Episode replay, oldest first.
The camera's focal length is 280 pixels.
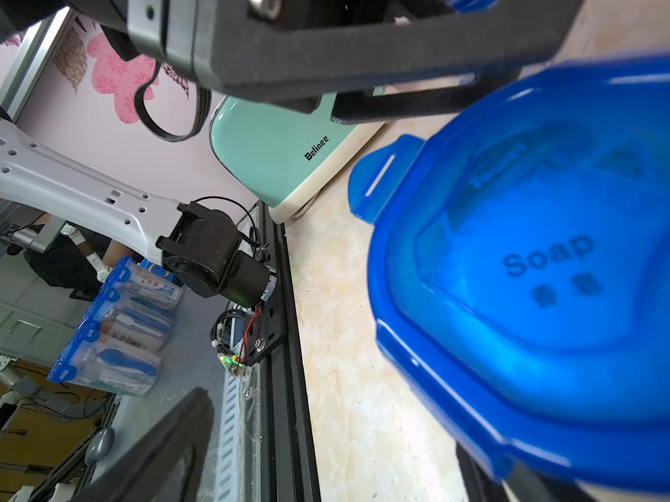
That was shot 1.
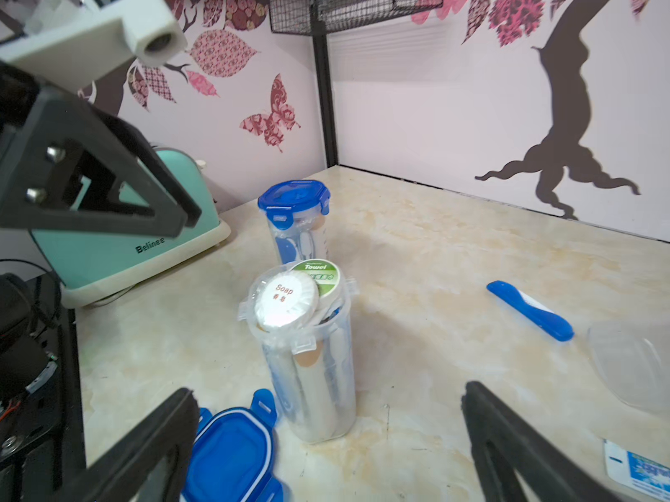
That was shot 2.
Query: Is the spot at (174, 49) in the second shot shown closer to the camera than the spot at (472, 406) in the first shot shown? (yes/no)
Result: No
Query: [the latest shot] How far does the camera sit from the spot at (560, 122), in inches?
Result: 19.7
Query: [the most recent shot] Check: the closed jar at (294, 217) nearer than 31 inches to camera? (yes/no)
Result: Yes
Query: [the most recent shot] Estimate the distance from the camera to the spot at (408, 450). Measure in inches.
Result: 9.8
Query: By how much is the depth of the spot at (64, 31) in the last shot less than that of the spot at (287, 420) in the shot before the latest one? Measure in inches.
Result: 5.4
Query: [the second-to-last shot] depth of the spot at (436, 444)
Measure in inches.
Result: 7.3
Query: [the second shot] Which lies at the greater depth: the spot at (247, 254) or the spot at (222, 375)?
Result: spot at (247, 254)
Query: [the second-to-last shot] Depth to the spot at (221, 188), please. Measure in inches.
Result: 25.6
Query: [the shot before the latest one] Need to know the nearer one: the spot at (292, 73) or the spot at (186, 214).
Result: spot at (292, 73)
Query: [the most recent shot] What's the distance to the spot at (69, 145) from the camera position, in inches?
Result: 5.4
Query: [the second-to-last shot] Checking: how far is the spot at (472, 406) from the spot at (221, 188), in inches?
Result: 26.6
